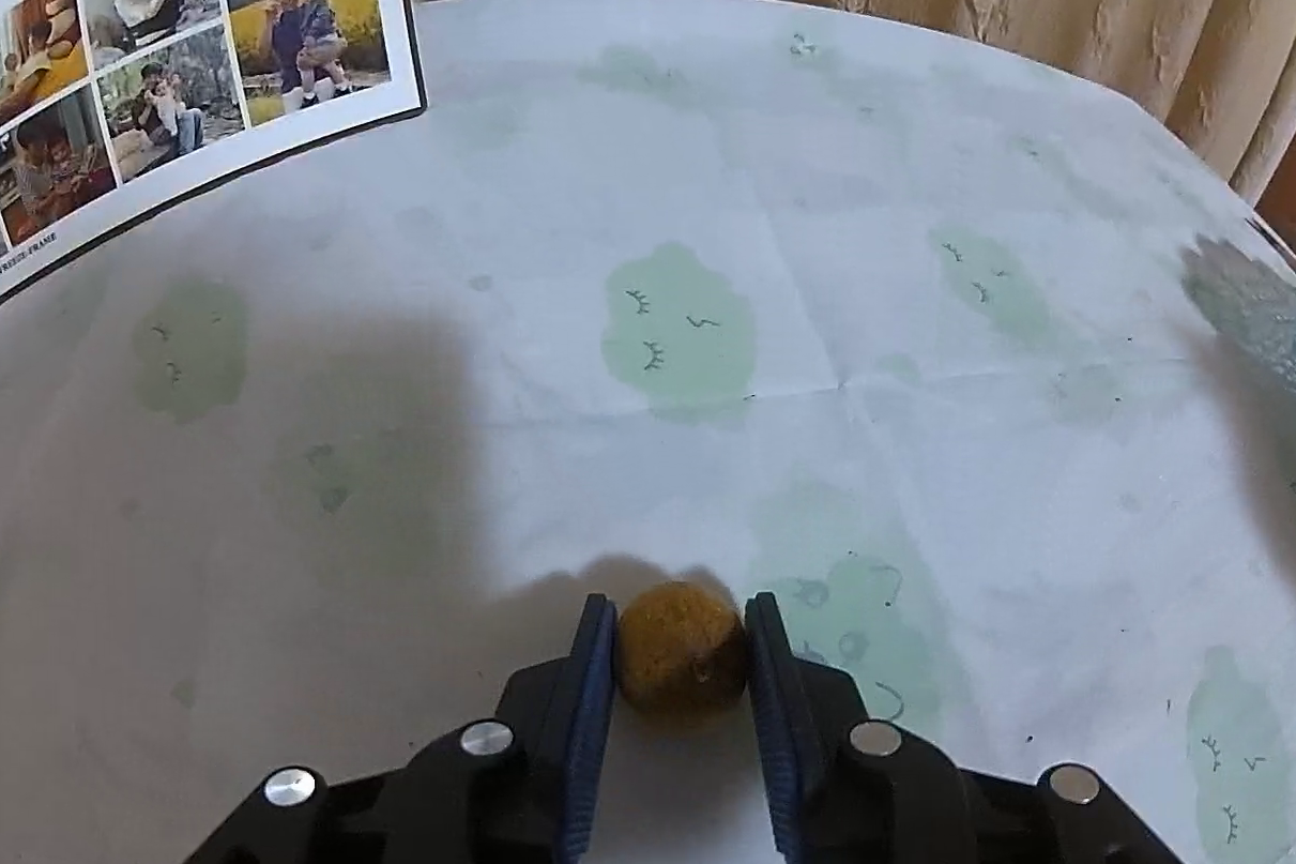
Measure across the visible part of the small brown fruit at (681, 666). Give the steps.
Physical size ≈ 2.6 cm
Edges: (681, 579), (681, 720)
Size in the image = 720 - 579 = 141 px
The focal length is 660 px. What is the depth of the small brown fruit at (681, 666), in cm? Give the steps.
Distance = focal length * physical size / size in the image = 660 * 2.6 / 141 = 12.2 cm
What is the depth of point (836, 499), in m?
0.154
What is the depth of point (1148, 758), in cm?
11.6
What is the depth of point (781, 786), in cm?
7.9
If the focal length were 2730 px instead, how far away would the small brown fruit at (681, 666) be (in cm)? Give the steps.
Distance = focal length * physical size / size in the image = 2730 * 2.6 / 141 = 50.3 cm
